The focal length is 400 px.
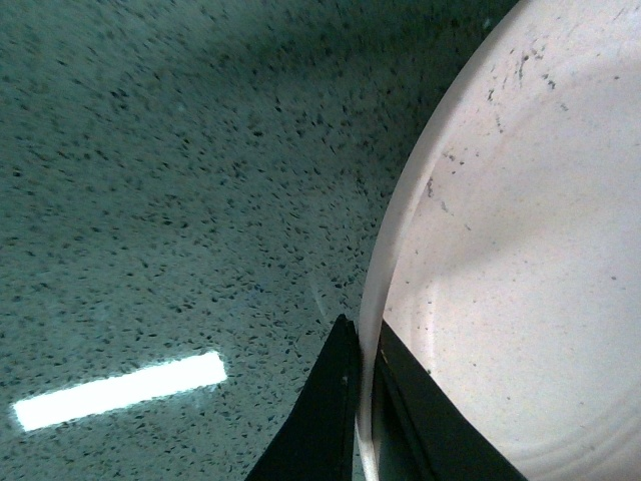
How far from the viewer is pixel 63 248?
142 millimetres

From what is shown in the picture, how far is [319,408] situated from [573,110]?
0.381 ft

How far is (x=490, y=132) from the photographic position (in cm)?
11.3

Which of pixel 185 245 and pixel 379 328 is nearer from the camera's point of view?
pixel 379 328

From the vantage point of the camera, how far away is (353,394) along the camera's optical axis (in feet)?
0.240

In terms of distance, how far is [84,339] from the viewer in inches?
5.92

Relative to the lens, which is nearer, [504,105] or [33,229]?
[504,105]

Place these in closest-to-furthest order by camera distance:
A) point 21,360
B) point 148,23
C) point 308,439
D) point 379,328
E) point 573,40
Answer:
point 308,439, point 379,328, point 573,40, point 148,23, point 21,360

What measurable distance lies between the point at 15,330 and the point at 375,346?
0.140 m

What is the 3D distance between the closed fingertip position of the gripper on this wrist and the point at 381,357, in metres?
0.021

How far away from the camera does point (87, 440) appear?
16.0cm

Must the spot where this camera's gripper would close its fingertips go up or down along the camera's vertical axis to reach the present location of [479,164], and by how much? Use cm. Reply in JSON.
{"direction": "up", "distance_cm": 4.5}

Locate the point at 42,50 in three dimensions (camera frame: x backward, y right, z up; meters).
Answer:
(-0.127, -0.089, 0.063)

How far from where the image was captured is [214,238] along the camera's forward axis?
5.81 inches

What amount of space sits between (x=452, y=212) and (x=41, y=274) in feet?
0.471

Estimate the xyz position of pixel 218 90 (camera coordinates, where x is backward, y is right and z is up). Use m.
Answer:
(-0.136, -0.035, 0.053)

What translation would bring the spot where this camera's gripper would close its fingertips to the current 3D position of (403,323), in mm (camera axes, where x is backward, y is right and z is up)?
(-21, 16, -2)

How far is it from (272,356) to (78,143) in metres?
0.105

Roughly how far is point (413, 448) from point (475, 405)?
0.093 metres

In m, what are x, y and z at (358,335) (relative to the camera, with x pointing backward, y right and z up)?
(-0.088, 0.008, -0.020)

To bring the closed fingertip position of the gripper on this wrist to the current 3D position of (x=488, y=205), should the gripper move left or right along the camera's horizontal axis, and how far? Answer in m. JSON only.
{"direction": "right", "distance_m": 0.043}

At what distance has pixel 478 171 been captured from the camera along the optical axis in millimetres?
117

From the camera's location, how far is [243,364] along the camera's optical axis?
6.32 inches

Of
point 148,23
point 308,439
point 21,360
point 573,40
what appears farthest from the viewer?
point 21,360

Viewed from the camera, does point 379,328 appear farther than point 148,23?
No

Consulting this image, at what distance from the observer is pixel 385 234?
0.083m

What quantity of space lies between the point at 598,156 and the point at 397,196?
0.091 metres
